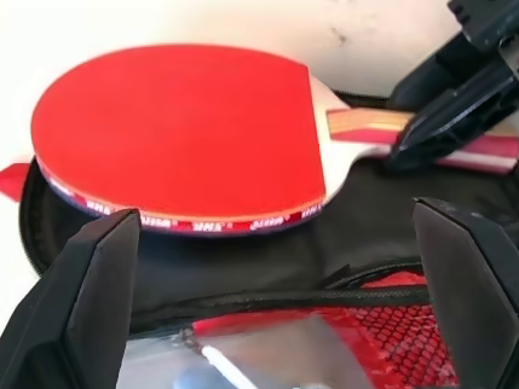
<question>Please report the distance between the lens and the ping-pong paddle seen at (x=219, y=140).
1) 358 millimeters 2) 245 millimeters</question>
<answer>2</answer>
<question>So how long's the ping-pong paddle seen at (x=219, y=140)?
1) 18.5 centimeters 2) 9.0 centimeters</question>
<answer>1</answer>
